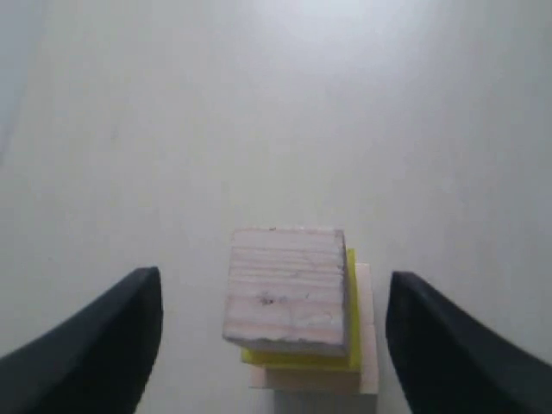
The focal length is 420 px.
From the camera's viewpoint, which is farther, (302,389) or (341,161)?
(341,161)

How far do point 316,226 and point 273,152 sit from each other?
0.09 metres

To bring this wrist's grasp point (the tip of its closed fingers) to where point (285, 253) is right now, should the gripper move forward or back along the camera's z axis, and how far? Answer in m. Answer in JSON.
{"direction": "forward", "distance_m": 0.063}

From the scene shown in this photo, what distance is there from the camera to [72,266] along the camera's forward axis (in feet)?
1.38

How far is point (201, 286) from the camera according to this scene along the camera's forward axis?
0.38m

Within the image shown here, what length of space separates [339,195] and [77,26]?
43.8 cm

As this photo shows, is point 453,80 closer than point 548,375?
No

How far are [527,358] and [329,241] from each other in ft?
0.35

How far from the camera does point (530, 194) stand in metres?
0.36

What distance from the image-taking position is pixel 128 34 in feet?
1.80

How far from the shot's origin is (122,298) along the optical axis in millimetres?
95

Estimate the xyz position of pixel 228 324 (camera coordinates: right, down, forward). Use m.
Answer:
(-0.019, 0.057, 0.176)

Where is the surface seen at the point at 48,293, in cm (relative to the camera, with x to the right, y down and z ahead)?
(-21.7, 10.2, 41.2)

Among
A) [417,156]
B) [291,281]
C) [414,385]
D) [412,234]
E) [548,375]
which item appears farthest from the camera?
[417,156]

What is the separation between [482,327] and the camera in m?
0.09

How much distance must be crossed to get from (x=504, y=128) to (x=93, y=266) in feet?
1.34

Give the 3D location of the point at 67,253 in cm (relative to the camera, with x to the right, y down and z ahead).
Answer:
(-20.6, 6.5, 42.7)

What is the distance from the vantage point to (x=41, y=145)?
0.50 meters

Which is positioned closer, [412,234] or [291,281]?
[291,281]

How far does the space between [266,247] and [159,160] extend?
11.74 inches

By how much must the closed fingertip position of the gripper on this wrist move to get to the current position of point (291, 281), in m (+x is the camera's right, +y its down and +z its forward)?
(0.005, 0.007, 0.058)

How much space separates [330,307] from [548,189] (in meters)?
0.28

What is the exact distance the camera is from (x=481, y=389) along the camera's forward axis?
0.235 feet

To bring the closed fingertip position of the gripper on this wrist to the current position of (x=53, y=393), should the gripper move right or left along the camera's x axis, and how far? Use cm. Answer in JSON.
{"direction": "left", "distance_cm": 3.5}

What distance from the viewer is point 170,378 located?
35.5 centimetres

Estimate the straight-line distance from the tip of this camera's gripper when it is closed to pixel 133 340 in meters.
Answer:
0.04

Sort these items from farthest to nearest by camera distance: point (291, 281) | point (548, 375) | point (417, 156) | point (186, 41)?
point (186, 41) > point (417, 156) > point (291, 281) > point (548, 375)
